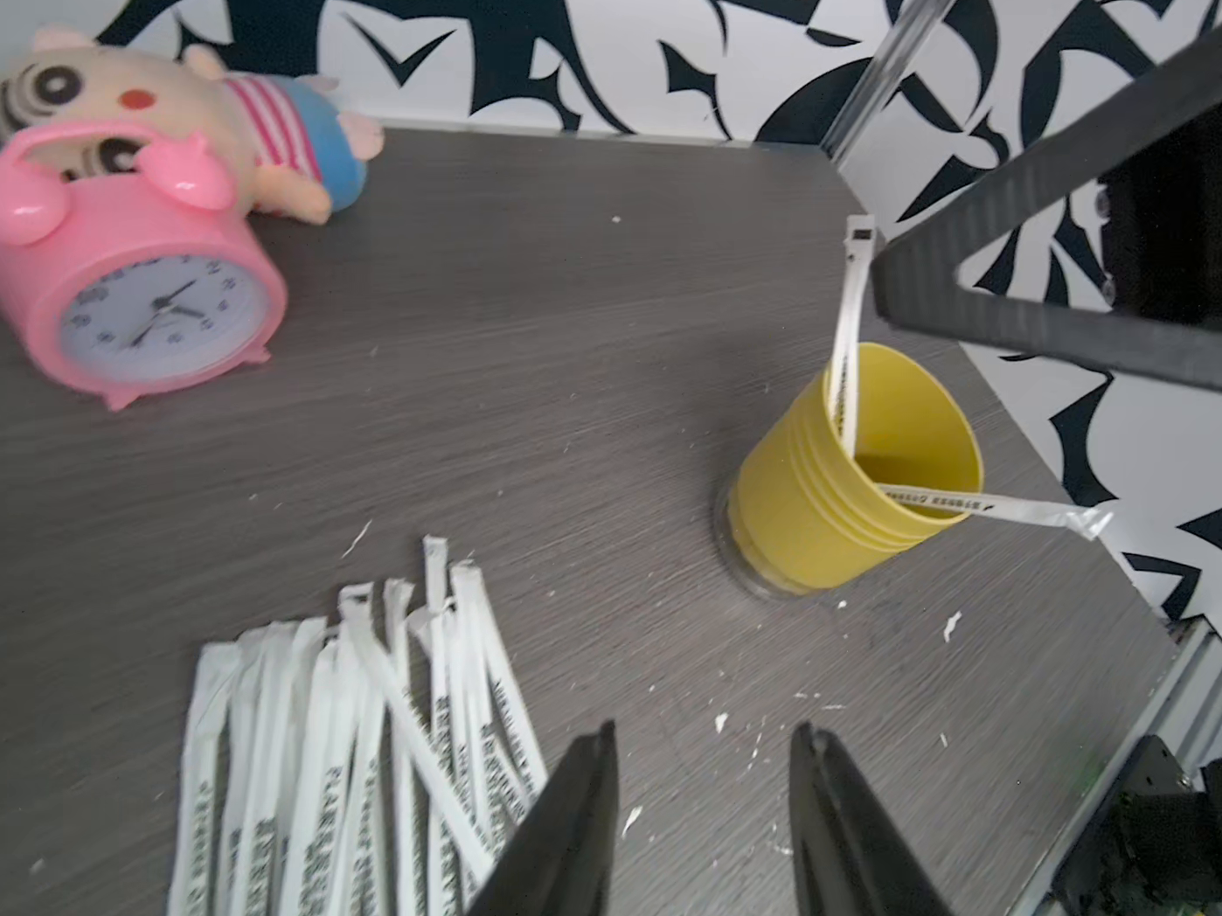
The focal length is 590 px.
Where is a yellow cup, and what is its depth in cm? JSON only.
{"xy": [809, 523], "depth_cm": 35.0}
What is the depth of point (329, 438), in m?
0.353
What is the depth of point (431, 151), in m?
0.507
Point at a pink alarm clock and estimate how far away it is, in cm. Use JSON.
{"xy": [133, 282], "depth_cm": 27.4}
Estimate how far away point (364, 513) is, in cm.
34.1
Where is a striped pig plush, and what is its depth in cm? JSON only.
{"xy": [296, 147], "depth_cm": 36.2}
